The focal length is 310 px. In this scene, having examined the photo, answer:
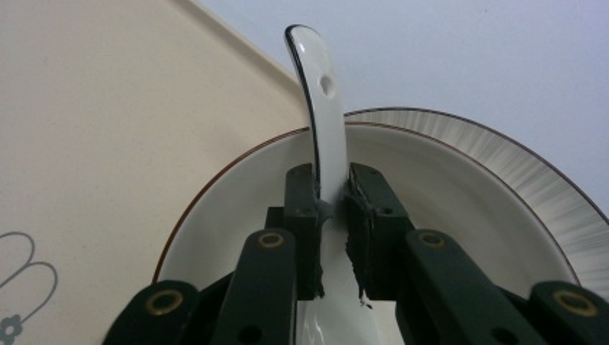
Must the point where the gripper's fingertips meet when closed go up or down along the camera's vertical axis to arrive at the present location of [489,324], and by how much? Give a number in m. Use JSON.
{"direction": "down", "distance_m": 0.017}

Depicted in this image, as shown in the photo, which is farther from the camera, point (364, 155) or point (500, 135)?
point (500, 135)

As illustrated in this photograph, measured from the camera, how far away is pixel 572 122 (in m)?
0.189

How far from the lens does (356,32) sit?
0.218 m

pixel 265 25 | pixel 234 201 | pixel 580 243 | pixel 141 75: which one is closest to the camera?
pixel 234 201

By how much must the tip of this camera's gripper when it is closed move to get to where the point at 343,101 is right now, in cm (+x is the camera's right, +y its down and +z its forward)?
(1.6, -5.1, 8.3)

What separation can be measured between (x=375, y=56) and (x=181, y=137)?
135 mm

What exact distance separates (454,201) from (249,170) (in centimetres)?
6.8

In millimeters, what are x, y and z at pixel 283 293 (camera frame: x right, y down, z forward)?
(-4, 21, 54)

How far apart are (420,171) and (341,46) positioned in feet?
0.489

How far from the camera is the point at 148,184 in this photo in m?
0.171

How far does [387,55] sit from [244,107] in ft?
0.335

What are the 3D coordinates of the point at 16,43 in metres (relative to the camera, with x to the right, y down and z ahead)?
(-0.195, -0.087, 0.211)

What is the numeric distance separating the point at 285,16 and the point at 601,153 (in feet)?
0.712

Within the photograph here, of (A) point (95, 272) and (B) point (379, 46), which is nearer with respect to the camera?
(A) point (95, 272)

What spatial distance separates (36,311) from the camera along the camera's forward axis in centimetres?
14.6

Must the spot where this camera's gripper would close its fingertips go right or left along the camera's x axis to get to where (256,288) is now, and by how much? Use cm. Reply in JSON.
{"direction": "left", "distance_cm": 1.7}

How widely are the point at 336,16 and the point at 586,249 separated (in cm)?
19.8

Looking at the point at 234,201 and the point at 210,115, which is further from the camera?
the point at 210,115

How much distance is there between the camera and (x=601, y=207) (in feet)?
0.556

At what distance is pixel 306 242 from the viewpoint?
7.5 centimetres

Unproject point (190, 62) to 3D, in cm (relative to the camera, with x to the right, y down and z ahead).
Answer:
(-7.4, -7.2, 20.4)

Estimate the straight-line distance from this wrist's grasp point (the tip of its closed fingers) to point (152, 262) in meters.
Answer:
0.102

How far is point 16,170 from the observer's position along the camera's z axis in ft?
0.574

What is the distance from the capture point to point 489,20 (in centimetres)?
22.1

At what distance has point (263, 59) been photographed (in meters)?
0.195

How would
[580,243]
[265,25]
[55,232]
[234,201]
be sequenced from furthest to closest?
[265,25]
[55,232]
[580,243]
[234,201]
